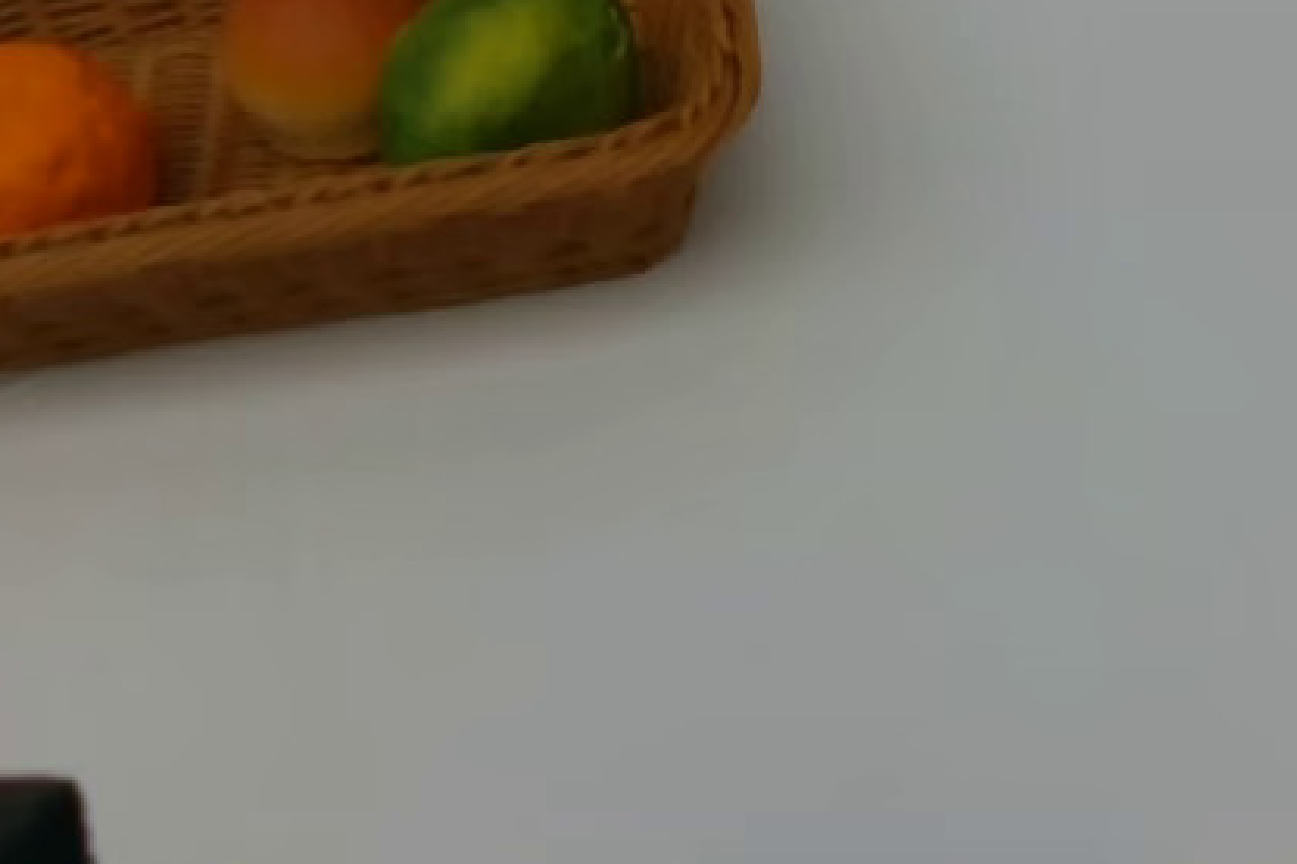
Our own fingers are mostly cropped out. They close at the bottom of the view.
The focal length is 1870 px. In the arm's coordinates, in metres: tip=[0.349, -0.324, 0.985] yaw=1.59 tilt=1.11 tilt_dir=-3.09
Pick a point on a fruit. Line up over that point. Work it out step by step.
Fruit: pixel (20, 135)
Where the gripper would land: below the image
Gap right in the image ≈ -0.214 m
Gap up in the image ≈ 0.327 m
Image right, in the arm's axes = (cos(yaw), sin(yaw)) = (cos(1.59), sin(1.59)) = (-0.019, 1.000)
Image up, in the arm's axes = (-sin(yaw), cos(yaw)) = (-1.000, -0.019)
Move = gap right × image right + gap up × image up = -0.214 × (-0.019, 1.000) + 0.327 × (-1.000, -0.019) = (-0.323, -0.220) m
Target = tip + move = (0.349, -0.324) + (-0.323, -0.220) = (0.026, -0.544) m
Distance to move = √((-0.323)² + (-0.220)²) = 0.391 m
Lined up before the move (within 0.02 m)? 0.391 ≥ 0.02, so no
